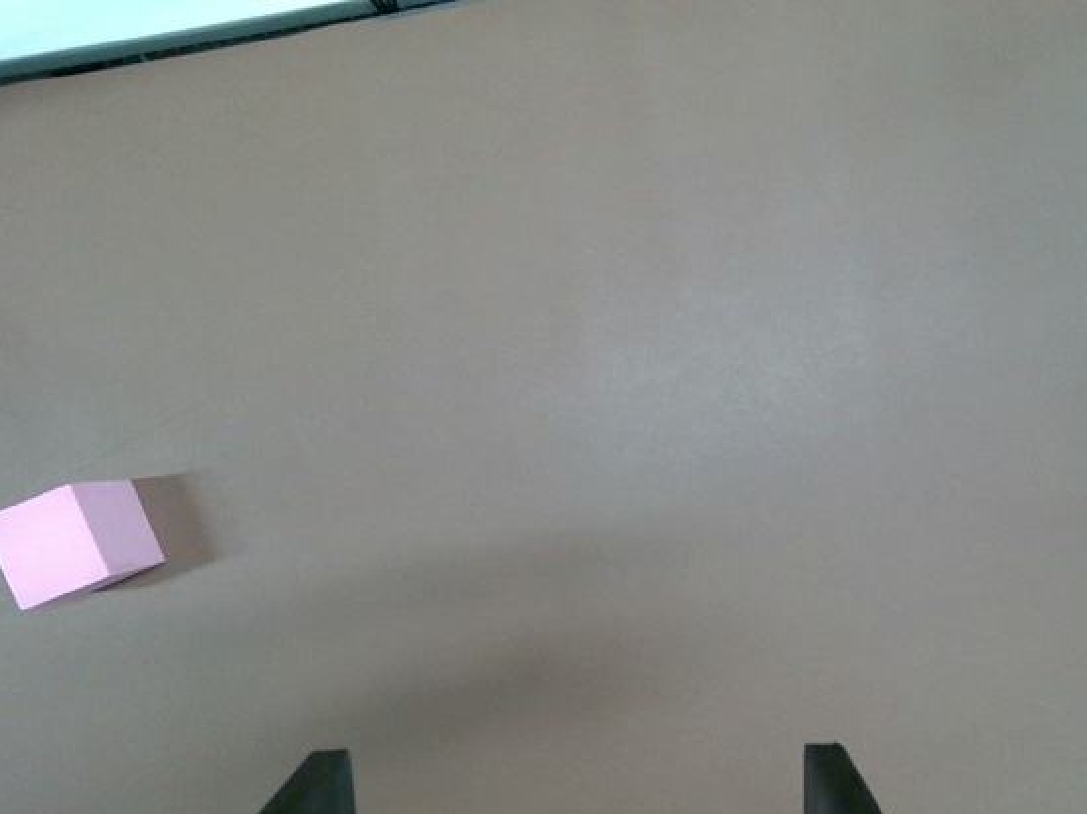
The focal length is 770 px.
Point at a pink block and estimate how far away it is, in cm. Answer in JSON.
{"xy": [78, 538], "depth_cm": 46.6}
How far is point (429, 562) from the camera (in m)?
0.532
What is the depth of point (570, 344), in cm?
53.1
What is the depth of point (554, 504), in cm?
53.3
